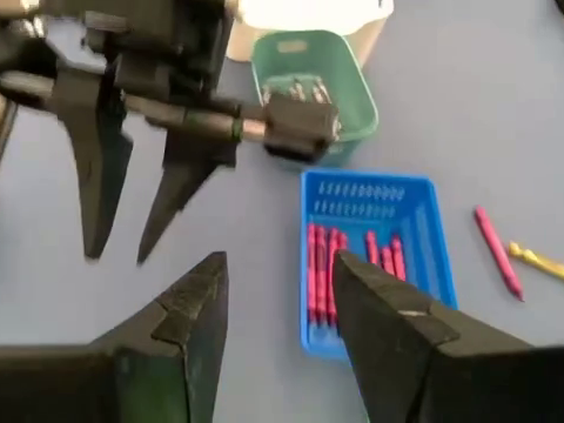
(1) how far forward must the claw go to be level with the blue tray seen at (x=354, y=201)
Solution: 0.236 m from the fingertips.
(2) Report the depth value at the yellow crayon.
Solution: The depth is 0.341 m.
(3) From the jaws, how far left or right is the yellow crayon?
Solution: Approximately 0.273 m to the right.
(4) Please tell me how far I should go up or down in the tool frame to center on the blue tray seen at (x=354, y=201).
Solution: It's 0.060 m down in the gripper's frame.
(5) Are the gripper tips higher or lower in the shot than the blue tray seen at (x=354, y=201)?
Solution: The gripper tips are lower in the shot.
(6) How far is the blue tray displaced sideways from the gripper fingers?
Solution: Just about 0.091 m to the right.
